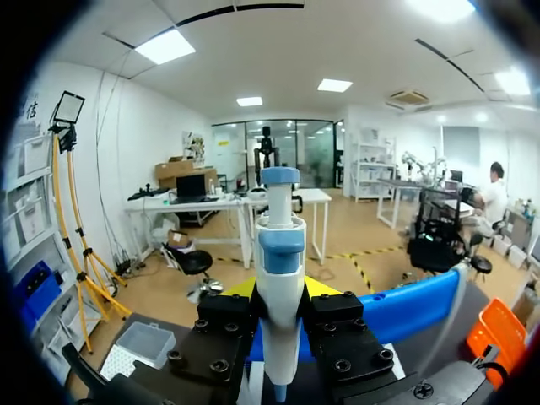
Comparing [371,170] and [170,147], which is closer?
[170,147]

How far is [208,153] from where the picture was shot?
4.982m

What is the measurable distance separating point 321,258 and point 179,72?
3.316 metres

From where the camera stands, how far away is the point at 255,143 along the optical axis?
17.230 feet

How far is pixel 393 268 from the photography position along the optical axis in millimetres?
1640

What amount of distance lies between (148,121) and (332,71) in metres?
3.159

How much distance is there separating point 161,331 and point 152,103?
3.381m

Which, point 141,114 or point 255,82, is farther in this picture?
point 255,82

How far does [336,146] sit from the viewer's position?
529.4 centimetres

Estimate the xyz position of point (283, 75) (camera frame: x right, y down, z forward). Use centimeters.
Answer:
(8.2, -239.7, 249.8)

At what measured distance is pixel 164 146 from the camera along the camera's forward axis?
8.930 feet

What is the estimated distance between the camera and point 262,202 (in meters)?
1.551

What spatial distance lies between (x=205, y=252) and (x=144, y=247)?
1.478m

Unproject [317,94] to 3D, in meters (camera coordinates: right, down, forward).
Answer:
(0.874, -2.676, 3.390)

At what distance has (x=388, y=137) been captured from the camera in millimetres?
3881

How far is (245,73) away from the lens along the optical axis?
92.51 inches

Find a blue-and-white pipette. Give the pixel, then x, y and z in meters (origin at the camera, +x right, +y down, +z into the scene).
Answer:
(280,254), at (0.001, 0.019, 0.080)

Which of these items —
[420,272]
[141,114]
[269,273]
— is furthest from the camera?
[141,114]
